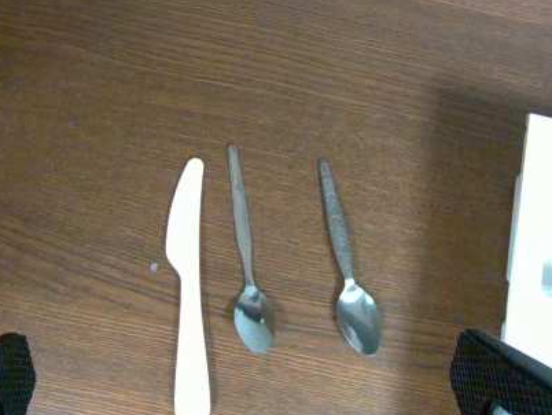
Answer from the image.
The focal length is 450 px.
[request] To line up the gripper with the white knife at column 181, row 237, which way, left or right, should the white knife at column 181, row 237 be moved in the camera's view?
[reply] right
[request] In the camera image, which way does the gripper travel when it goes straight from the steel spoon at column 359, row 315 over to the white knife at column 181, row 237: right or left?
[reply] left
